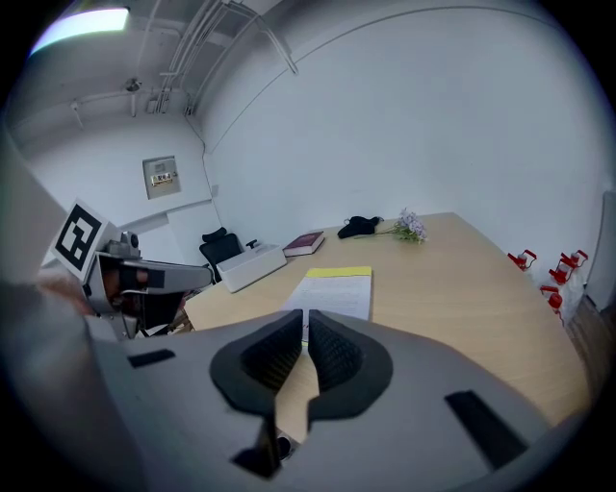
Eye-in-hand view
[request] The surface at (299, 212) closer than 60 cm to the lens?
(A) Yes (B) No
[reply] B
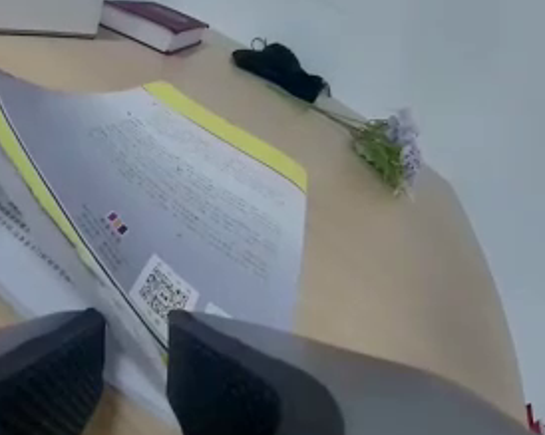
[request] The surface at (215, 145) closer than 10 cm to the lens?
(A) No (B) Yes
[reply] A
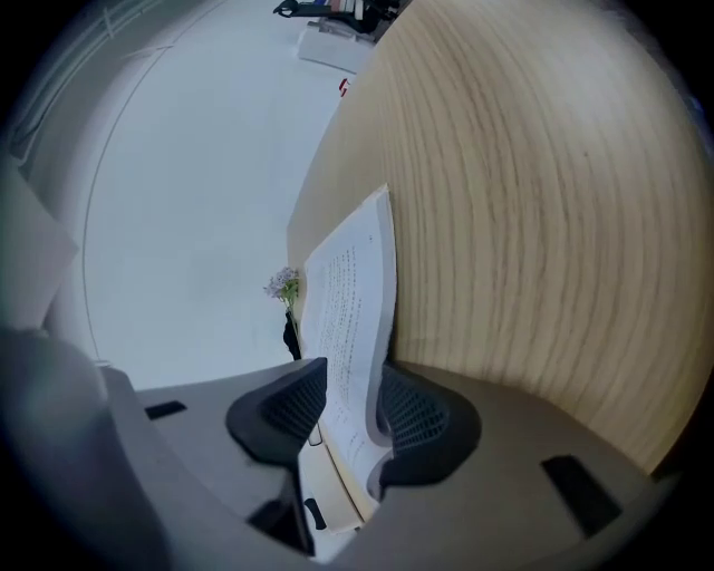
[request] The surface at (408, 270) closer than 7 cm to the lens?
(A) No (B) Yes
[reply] A
